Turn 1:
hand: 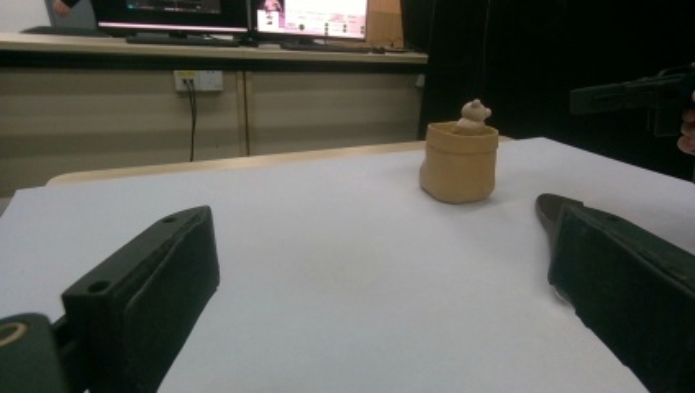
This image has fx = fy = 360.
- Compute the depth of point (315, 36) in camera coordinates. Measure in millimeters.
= 1788
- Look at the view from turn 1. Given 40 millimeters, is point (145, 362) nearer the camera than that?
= No
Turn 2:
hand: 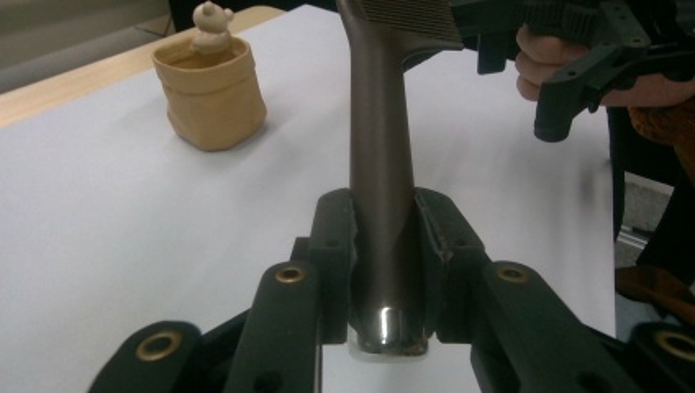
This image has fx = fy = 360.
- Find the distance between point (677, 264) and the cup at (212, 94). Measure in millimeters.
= 604
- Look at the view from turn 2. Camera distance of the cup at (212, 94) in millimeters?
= 276
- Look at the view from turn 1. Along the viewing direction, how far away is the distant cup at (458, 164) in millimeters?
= 370
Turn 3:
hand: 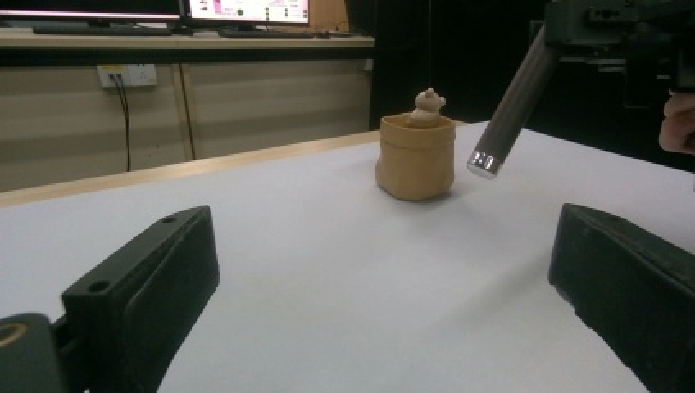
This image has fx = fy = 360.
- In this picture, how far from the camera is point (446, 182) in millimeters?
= 377
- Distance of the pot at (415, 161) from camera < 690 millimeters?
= Yes
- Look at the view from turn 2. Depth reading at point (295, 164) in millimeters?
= 313
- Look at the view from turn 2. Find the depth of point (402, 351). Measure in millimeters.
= 77
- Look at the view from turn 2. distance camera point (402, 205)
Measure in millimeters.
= 82
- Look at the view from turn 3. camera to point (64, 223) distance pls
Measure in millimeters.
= 304
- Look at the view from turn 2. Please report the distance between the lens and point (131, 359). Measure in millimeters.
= 54
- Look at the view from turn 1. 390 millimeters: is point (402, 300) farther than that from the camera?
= No
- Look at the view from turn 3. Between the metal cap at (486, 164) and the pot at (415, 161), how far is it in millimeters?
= 145
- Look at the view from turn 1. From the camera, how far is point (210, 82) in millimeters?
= 1345
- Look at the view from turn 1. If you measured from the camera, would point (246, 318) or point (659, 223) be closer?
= point (246, 318)
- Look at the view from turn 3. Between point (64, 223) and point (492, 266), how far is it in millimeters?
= 360
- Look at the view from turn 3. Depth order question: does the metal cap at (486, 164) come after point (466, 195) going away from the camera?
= No
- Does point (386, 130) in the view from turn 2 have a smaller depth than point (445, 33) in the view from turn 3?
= Yes
